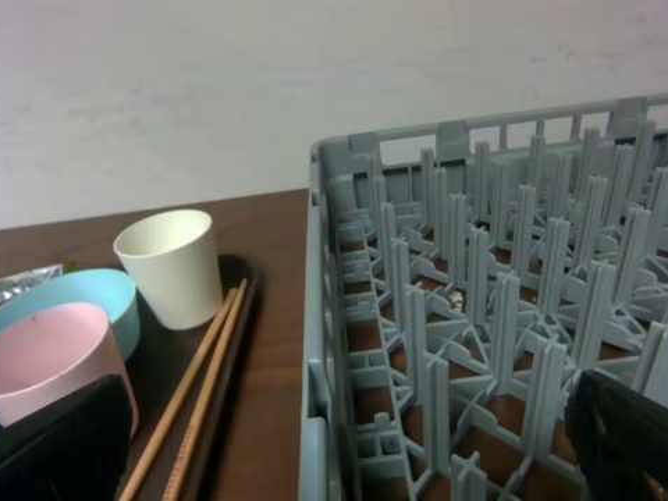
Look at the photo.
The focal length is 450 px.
Query: In this picture, how far from the camera is the spot at [233, 38], in centimetres? Answer in JSON.
Result: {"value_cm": 51.8}
Query: How far does the spot at [105, 149] lie from the point of view of this shot, in centimetres? Answer in JSON.
Result: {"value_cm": 58.4}
Query: Does the camera see the spot at [466, 330] from a shorter distance than the spot at [92, 36]? Answer in JSON.
Result: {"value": true}
Query: I need the actual distance from the spot at [142, 476] to the spot at [130, 32], not the on-screen one. Answer in centimetres. Answer in JSON.
Result: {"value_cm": 47.0}
Query: Tell me how far into the scene the spot at [142, 476] sits, measured from the camera. Answer in centimetres. Answer in JSON.
Result: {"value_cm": 26.5}
Query: How far from the camera would you say the spot at [4, 73] is, in centimetres? Answer in JSON.
Result: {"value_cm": 53.5}
Query: Measure the straight-line distance from the spot at [105, 149] to the spot at [4, 73]. Answer in centimetres. Answer in JSON.
Result: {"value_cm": 13.3}
